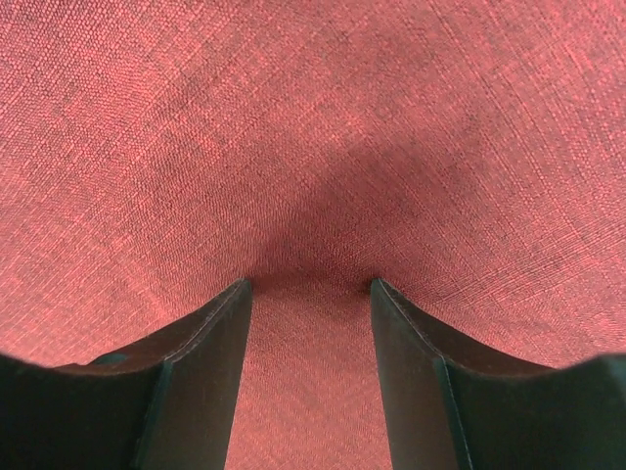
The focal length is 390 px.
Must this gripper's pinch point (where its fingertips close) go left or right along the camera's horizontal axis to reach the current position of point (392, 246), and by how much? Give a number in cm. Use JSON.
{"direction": "right", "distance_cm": 3.0}

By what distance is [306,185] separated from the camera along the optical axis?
0.426ft

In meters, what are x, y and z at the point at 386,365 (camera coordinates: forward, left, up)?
(0.114, -0.022, -0.038)

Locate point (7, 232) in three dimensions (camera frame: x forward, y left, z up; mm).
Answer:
(157, 126, 3)

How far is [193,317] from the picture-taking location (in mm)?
103

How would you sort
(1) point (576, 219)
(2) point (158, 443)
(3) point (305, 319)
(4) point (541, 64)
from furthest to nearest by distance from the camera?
(3) point (305, 319) > (1) point (576, 219) > (4) point (541, 64) > (2) point (158, 443)

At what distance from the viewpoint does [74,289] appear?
16.9 centimetres

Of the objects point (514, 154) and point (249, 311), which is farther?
point (249, 311)

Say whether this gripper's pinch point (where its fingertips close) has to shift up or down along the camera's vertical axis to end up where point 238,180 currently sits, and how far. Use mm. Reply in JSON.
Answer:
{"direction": "up", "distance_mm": 39}

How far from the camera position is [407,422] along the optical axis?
3.58 inches

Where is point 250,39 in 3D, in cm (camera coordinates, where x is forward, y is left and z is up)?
(10.8, 1.8, 5.7)

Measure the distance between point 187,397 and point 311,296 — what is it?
0.084m

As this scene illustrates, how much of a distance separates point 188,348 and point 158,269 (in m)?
0.085

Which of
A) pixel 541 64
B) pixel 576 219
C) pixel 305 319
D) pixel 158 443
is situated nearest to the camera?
pixel 158 443

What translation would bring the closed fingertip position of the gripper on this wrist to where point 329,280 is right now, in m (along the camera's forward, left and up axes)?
(0.001, -0.008, 0.003)

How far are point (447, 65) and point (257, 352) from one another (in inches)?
5.44

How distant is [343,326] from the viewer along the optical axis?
0.162 m

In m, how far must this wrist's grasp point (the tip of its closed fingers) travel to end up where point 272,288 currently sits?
0.016

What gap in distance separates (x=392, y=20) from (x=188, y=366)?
99 millimetres

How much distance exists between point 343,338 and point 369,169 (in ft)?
0.253

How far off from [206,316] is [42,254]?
0.104m

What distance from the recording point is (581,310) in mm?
143

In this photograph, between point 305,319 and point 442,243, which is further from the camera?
point 305,319

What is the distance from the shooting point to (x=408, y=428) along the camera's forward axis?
0.295ft

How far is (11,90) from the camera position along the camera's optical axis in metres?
0.124

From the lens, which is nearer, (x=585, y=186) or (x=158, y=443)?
(x=158, y=443)

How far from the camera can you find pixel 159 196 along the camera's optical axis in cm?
13.9
